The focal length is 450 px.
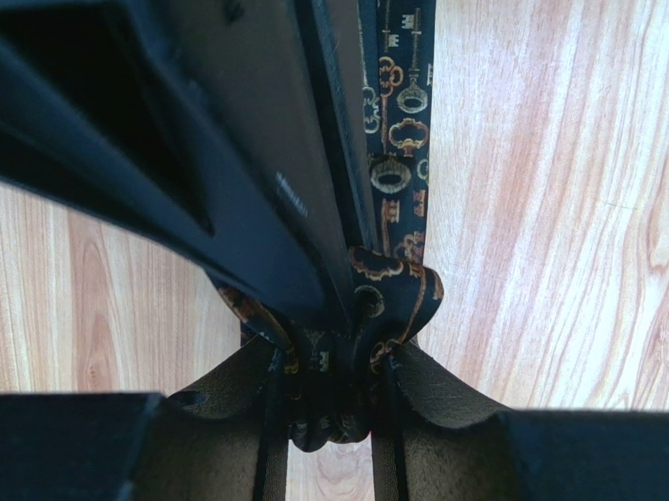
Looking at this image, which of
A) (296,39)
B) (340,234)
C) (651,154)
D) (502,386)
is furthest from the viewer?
(502,386)

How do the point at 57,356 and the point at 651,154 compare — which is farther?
the point at 57,356

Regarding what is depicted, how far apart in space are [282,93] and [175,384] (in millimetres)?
141

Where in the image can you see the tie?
[395, 292]

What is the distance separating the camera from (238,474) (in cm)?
5.7

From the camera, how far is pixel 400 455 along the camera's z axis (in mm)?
69

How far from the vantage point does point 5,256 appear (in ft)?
0.53

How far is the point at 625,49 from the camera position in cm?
13.1

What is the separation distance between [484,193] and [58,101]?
0.12m

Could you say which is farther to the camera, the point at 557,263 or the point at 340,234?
the point at 557,263

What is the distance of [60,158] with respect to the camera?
0.260 ft

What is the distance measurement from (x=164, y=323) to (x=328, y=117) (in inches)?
4.58

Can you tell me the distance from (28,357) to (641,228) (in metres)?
0.22

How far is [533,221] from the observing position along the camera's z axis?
0.14 meters

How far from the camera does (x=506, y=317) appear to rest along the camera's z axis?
15.4 centimetres

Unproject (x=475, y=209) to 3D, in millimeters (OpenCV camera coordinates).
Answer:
(46, -13, 146)

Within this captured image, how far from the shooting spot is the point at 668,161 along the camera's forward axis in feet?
0.45

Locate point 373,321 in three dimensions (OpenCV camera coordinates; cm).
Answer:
(0.9, 1.7, 10.5)

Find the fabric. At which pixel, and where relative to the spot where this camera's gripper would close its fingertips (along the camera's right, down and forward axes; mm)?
[332, 360], offset (0, 6, -40)
